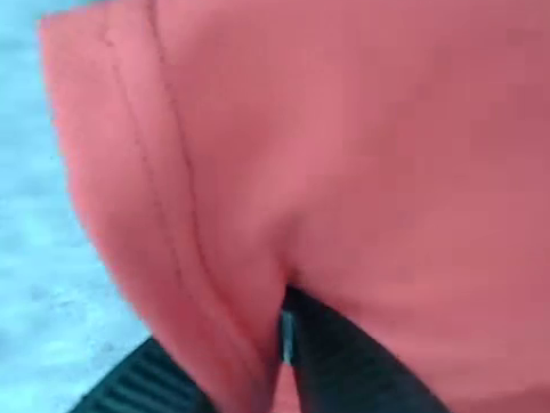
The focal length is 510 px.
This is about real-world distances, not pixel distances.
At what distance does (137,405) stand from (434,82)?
0.082 m

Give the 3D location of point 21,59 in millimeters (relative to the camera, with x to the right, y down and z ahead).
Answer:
(-47, -27, 97)

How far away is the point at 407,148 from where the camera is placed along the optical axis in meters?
0.110

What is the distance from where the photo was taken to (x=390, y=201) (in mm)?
116

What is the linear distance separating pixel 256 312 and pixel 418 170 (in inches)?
1.88

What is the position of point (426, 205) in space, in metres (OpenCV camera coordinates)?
(0.035, 0.000, 0.117)

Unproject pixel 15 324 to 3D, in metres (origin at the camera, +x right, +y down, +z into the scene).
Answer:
(-0.063, 0.029, 0.127)

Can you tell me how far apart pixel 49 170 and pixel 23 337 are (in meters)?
0.047

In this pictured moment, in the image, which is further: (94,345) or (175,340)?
(94,345)

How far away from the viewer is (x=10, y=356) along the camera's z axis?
13.1cm

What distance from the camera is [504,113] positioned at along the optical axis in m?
0.109

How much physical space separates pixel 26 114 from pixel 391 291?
0.294 feet

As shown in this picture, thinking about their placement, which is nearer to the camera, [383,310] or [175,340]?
[175,340]

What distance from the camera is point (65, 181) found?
10.7cm

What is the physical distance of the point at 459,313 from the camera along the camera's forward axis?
12.8 cm

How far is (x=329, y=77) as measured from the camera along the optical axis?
0.330 feet

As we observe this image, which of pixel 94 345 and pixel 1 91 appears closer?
pixel 1 91

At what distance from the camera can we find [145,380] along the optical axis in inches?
3.62

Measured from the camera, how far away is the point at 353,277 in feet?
0.407

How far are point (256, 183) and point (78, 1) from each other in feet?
0.154

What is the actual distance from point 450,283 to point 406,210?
0.023 metres
